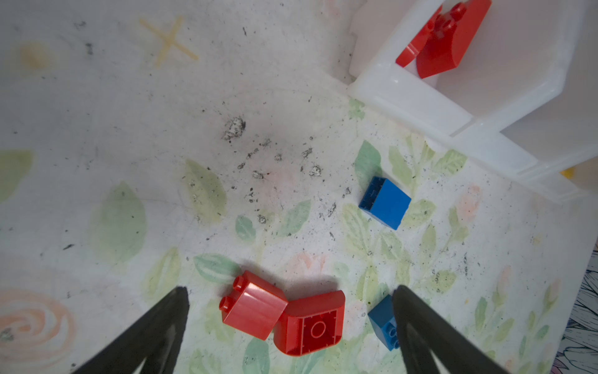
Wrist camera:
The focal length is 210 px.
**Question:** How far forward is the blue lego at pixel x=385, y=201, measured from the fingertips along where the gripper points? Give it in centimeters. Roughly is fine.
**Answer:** 9 cm

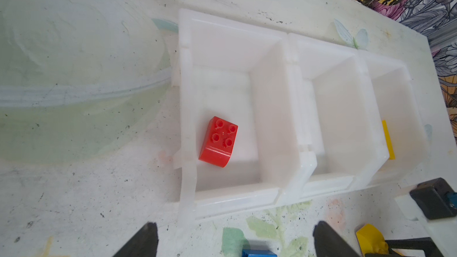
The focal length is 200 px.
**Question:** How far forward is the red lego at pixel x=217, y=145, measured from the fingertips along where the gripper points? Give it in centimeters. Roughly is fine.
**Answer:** 12 cm

